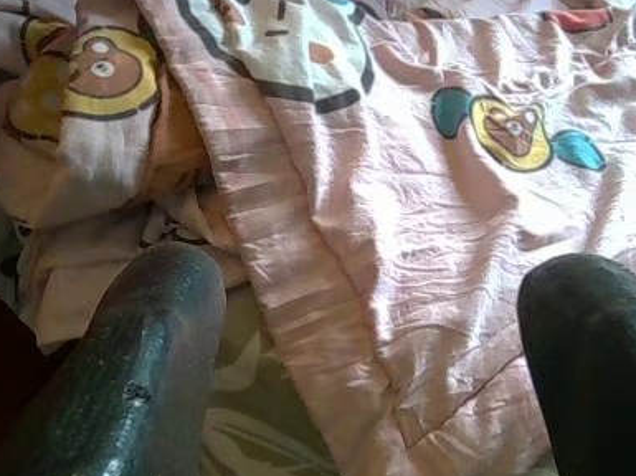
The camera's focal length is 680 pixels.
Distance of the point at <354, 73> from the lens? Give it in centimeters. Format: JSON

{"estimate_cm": 48.2}

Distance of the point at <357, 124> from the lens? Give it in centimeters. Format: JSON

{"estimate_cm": 45.5}

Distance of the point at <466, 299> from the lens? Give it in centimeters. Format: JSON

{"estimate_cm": 39.5}

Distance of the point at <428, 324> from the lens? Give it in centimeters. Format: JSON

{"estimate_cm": 38.5}

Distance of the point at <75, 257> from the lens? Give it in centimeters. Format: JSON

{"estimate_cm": 42.3}

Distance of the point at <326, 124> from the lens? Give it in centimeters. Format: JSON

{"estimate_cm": 44.2}

